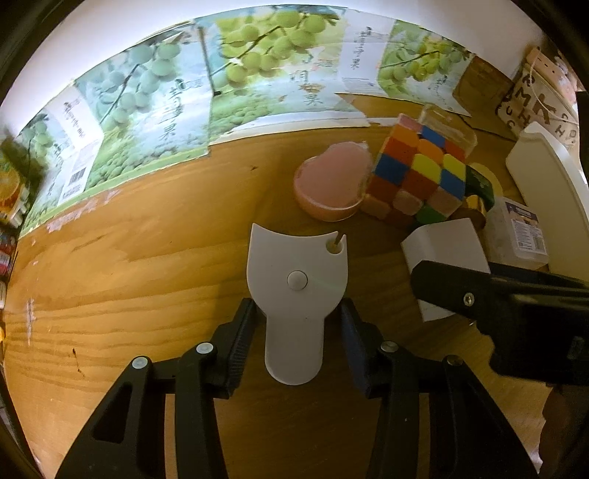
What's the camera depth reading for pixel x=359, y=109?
Approximately 8.0 inches.
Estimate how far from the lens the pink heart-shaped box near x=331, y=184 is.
I'd estimate 5.6 inches.
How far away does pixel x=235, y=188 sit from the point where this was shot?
Close to 6.2 inches.
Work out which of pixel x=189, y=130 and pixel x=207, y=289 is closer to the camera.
It's pixel x=207, y=289.
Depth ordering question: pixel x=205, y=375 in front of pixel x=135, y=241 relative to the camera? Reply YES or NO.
YES
